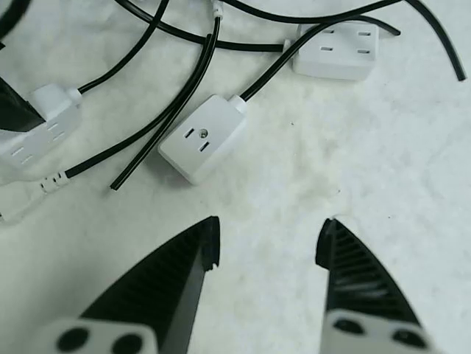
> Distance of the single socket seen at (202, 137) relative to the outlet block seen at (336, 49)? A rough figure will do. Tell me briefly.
The distance is about 4 in.
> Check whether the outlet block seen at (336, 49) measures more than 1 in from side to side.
yes
